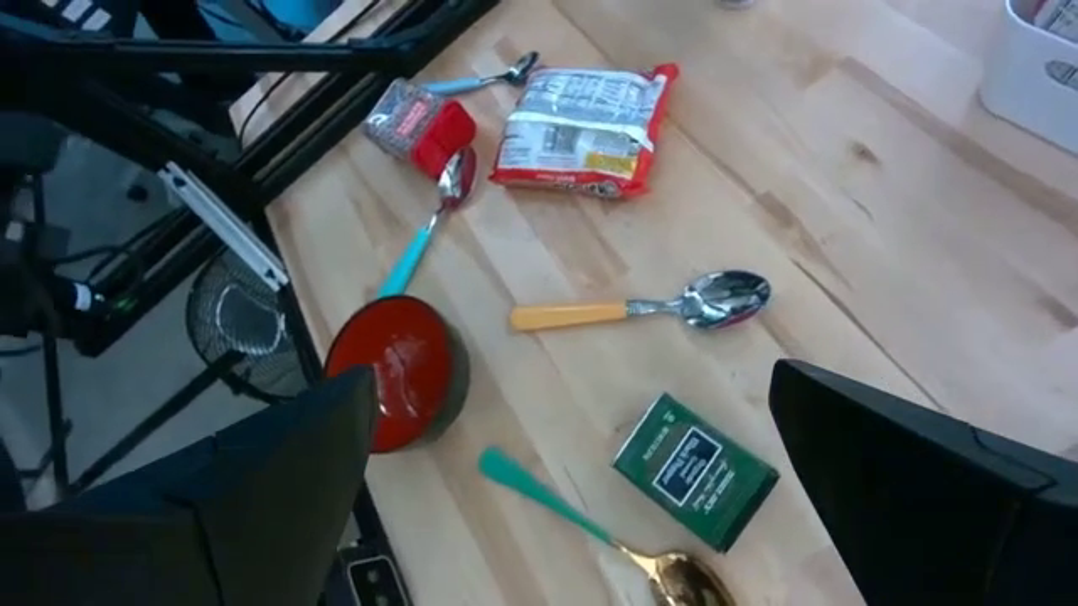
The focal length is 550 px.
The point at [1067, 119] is 1.0 inches above the table.
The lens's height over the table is 14.9 inches.
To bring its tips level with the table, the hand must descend 10.8 inches.
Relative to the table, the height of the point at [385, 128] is 1.9 inches.
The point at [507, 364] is 0.0 inches above the table.
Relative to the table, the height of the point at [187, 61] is 6.1 inches.
